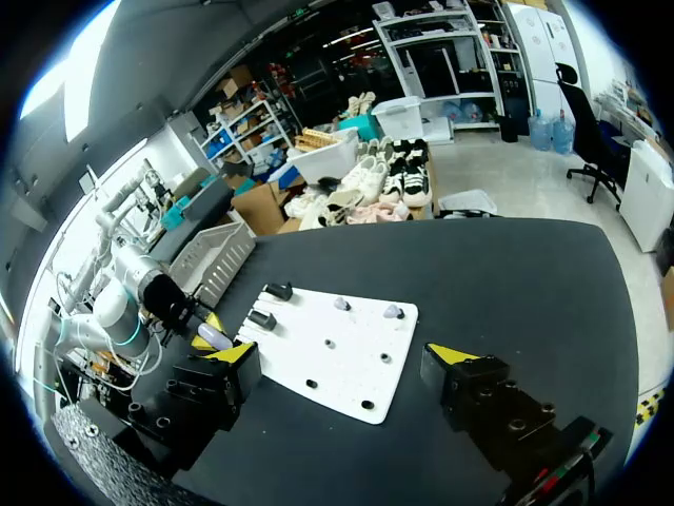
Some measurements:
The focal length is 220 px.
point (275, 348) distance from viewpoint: 32.0 cm.
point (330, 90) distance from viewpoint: 275.4 cm.
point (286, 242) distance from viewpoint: 52.6 cm.
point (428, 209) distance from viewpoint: 85.8 cm.
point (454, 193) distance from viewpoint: 156.1 cm.
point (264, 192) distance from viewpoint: 153.4 cm.
